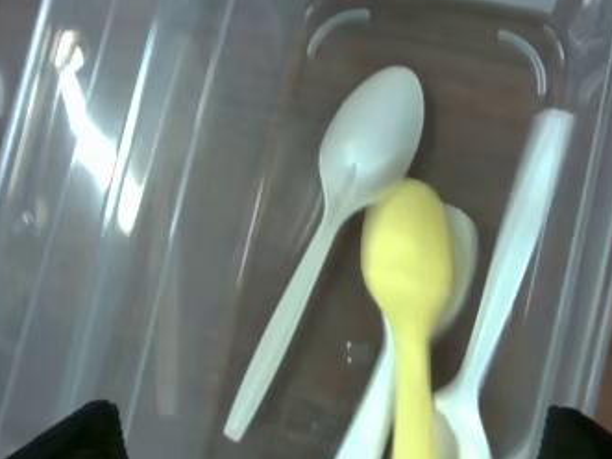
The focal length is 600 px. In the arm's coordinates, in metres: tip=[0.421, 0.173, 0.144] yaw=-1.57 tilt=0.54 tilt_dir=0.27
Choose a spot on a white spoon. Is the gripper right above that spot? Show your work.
White spoon: pixel (370, 137)
Spot straight below the gripper: (387, 340)
Offset right in the image ≈ -0.007 m
Offset up in the image ≈ 0.077 m
Image right, in the arm's axes = (cos(yaw), sin(yaw)) = (cos(-1.57), sin(-1.57)) = (0.001, -1.000)
Image up, in the arm's axes = (-sin(yaw), cos(yaw)) = (1.000, 0.001)
Move = offset right × image right + offset up × image up = -0.007 × (0.001, -1.000) + 0.077 × (1.000, 0.001) = (0.077, 0.007) m
Target = tip + move = (0.421, 0.173) + (0.077, 0.007) = (0.498, 0.180) m
Length of the move = √(0.077² + 0.007²) = 0.077 m
Lined up (within 0.02 m)? 0.077 ≥ 0.02, so no
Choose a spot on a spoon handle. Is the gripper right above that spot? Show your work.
Spoon handle: pixel (289, 310)
Spot straight below the gripper: (387, 340)
Offset right in the image ≈ -0.042 m
Offset up in the image ≈ 0.008 m
Image right, in the arm's axes = (cos(yaw), sin(yaw)) = (cos(-1.57), sin(-1.57)) = (0.001, -1.000)
Image up, in the arm's axes = (-sin(yaw), cos(yaw)) = (1.000, 0.001)
Move = offset right × image right + offset up × image up = -0.042 × (0.001, -1.000) + 0.008 × (1.000, 0.001) = (0.008, 0.042) m
Target = tip + move = (0.421, 0.173) + (0.008, 0.042) = (0.429, 0.215) m
Length of the move = √(0.008² + 0.042²) = 0.043 m
Lined up (within 0.02 m)? 0.043 ≥ 0.02, so no
